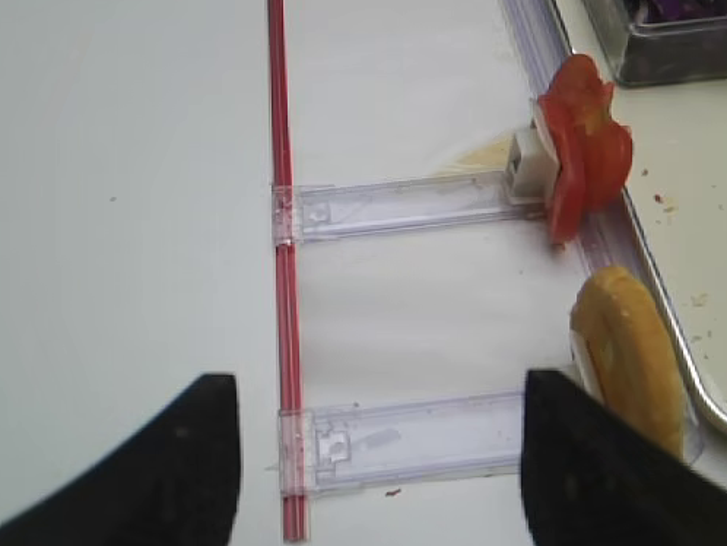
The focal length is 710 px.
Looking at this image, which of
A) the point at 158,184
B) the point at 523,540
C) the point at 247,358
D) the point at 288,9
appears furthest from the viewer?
the point at 288,9

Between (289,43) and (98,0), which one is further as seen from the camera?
(98,0)

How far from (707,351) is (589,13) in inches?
9.87

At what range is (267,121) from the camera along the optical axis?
0.445 meters

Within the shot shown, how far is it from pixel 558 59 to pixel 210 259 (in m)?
0.256

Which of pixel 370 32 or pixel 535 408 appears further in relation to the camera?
pixel 370 32

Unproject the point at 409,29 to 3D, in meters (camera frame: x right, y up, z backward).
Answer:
(0.031, 0.165, -0.483)

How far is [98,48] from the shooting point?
0.490 metres

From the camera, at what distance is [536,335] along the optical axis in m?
0.359

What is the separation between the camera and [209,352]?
1.193ft

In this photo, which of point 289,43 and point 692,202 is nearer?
point 692,202

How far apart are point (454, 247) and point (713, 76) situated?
0.204 m

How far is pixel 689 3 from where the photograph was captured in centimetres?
43.7

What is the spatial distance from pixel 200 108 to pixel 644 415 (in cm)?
32.5

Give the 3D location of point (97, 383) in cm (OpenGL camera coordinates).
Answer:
(-13.1, -5.4, -35.9)

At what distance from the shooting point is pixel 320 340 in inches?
14.32

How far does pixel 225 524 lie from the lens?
0.112m

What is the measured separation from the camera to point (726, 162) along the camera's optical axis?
0.406 meters

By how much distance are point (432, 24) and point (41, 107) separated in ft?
0.859

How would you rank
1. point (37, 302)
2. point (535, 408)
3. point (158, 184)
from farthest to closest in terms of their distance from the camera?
point (158, 184), point (37, 302), point (535, 408)

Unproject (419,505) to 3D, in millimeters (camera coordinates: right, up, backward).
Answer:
(25, -103, -320)

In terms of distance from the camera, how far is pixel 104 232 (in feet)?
1.334

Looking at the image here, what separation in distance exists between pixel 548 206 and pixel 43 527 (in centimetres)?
34.0
